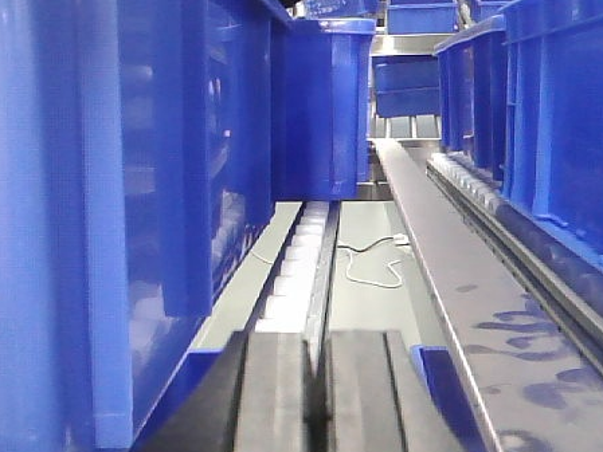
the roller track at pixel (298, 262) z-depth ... 19.4 in
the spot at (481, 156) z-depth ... 24.1 in
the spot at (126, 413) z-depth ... 8.0 in
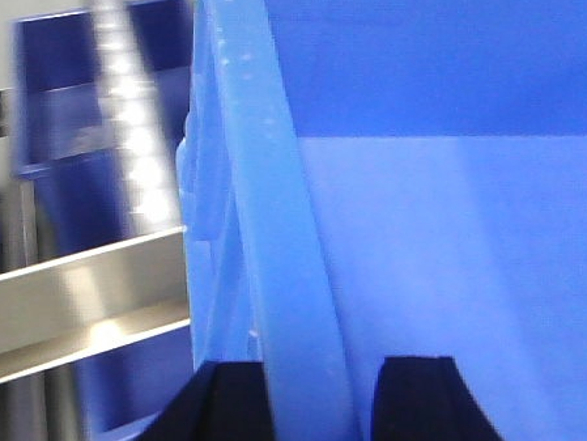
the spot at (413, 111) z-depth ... 13.8 in
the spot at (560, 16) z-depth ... 12.1 in
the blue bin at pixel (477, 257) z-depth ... 13.2 in
